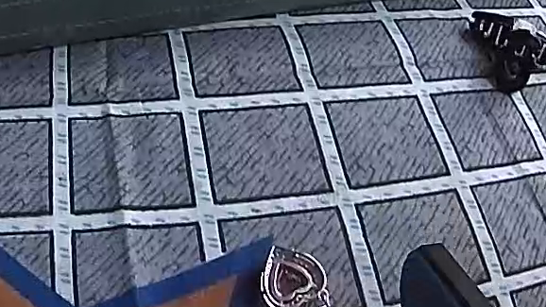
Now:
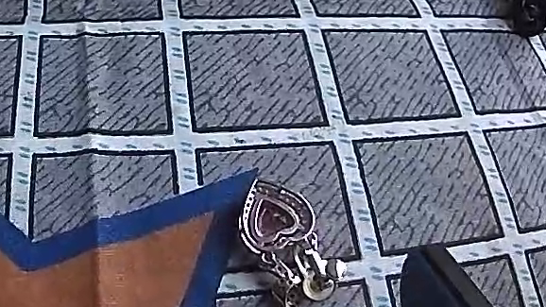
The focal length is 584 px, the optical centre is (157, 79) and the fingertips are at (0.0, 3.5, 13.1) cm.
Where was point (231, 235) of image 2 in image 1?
[254, 295]
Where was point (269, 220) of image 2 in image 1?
[286, 281]
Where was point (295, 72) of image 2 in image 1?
[301, 143]
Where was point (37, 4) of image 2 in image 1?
[62, 86]
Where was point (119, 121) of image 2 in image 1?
[147, 197]
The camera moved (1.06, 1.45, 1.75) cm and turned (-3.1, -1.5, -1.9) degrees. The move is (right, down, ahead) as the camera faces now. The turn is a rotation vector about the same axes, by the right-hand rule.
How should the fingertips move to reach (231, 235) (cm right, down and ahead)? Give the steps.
Same point in image 1: (254, 295)
Lens distortion: too large to triangulate
Depth by eye ≈ 13.6 cm
Right of the camera ≈ 1.8 cm
Down from the camera ≈ 3.8 cm
From the fingertips = (right, down, depth) - fingertips = (1.8, 3.8, 13.6) - (0.0, 3.5, 13.1) = (1.8, 0.3, 0.5) cm
If I closed now, would that point be between the fingertips? yes
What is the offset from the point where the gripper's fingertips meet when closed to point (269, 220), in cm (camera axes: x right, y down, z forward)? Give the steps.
Same point in image 1: (286, 281)
Lens distortion: too large to triangulate
Depth by eye ≈ 13.4 cm
Right of the camera = (x - centre x) · depth / focal length = (269 - 157) · 13.4 / 584 = 2.6 cm
Down from the camera = (y - centre y) · depth / focal length = (220 - 79) · 13.4 / 584 = 3.2 cm
From the fingertips = (right, down, depth) - fingertips = (2.6, 3.2, 13.4) - (0.0, 3.5, 13.1) = (2.6, -0.3, 0.3) cm
If I closed now, would that point be between the fingertips? maybe
